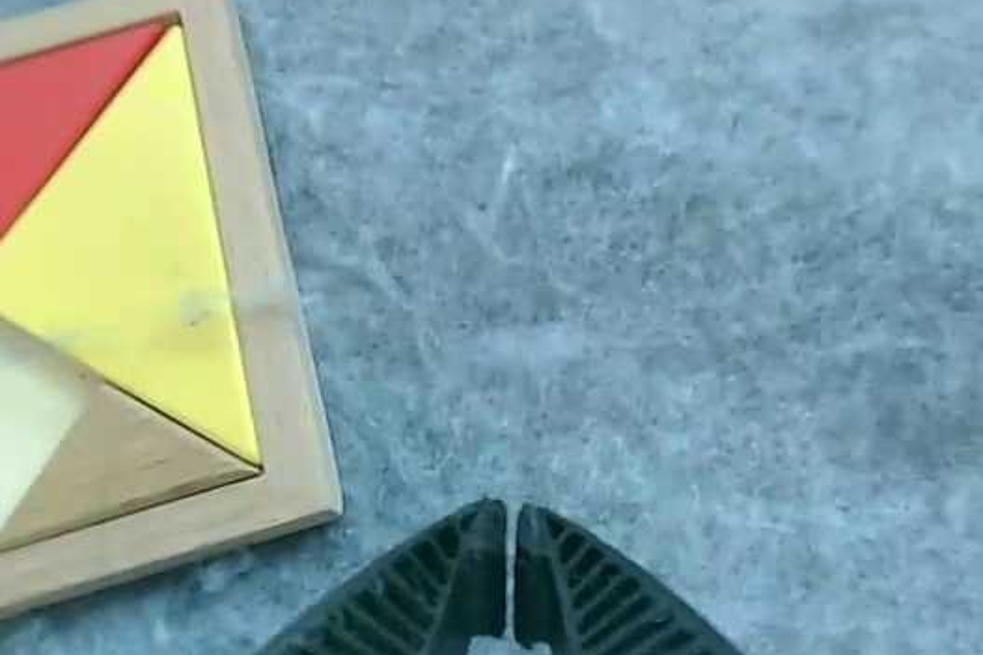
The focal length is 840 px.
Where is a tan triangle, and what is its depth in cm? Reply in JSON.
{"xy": [124, 459], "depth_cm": 14.6}
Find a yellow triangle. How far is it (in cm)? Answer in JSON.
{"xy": [109, 264], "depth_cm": 15.6}
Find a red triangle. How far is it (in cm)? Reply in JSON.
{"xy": [12, 118], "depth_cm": 16.7}
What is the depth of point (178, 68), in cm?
16.8
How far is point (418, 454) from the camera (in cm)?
15.2
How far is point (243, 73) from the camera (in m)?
0.170
